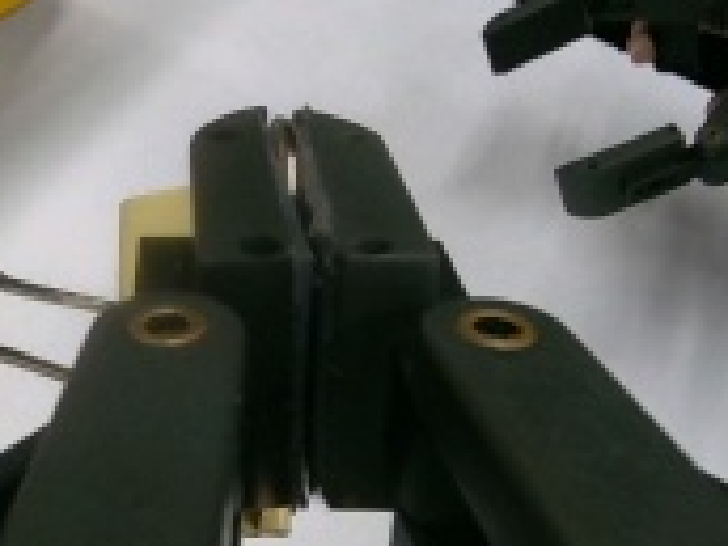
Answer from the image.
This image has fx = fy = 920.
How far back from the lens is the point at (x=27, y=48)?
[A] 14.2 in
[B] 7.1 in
A
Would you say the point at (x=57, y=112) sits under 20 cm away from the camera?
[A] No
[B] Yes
A
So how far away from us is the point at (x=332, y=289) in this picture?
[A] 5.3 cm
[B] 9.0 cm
B
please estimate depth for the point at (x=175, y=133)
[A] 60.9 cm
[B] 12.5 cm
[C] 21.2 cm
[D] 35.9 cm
D
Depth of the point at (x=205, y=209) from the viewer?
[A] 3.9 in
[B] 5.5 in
A
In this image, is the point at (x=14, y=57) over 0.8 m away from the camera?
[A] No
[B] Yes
A
